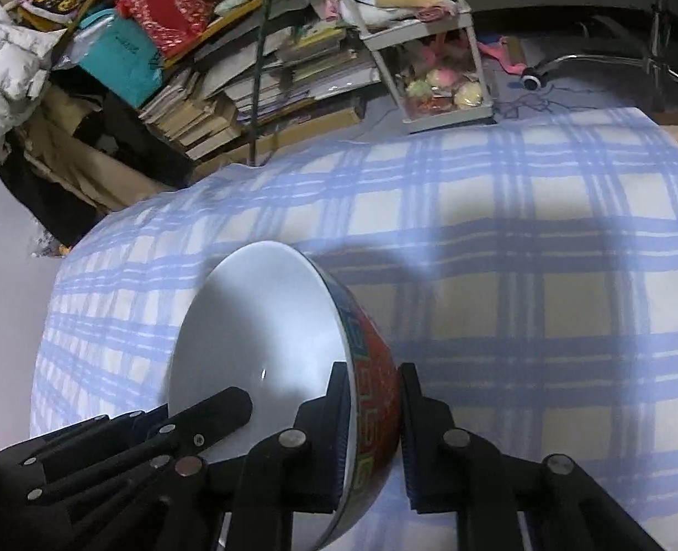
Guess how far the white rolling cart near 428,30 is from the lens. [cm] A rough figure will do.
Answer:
46
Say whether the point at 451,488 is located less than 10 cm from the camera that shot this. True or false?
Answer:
True
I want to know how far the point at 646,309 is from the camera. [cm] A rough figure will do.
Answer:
10
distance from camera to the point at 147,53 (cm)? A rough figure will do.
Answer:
63
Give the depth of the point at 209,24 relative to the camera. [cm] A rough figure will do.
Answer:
61
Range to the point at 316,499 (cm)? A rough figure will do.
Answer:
6
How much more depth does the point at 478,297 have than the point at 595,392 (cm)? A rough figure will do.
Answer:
4
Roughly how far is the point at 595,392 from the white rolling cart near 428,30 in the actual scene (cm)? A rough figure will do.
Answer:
59
